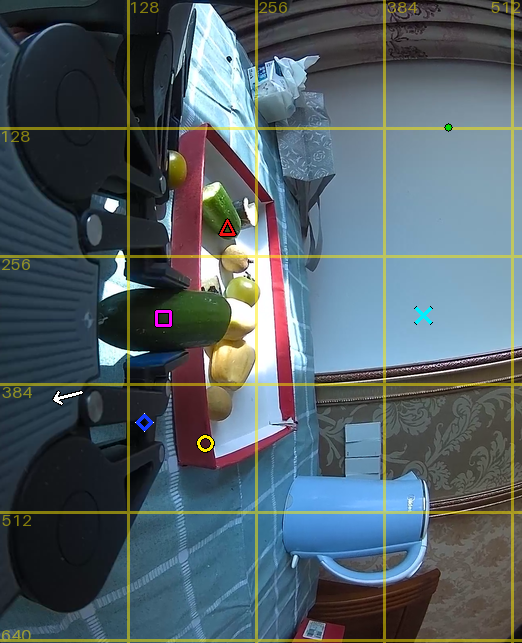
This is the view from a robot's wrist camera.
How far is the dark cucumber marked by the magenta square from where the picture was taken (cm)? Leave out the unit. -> 11.2
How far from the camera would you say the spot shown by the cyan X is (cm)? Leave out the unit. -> 69.0
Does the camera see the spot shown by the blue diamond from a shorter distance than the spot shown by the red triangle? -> yes
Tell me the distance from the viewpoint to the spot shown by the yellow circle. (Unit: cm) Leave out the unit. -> 20.0
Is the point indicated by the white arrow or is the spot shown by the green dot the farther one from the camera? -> spot shown by the green dot
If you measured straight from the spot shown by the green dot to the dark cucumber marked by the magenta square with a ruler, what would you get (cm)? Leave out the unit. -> 119.9
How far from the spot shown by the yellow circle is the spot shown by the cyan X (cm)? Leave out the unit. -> 68.5
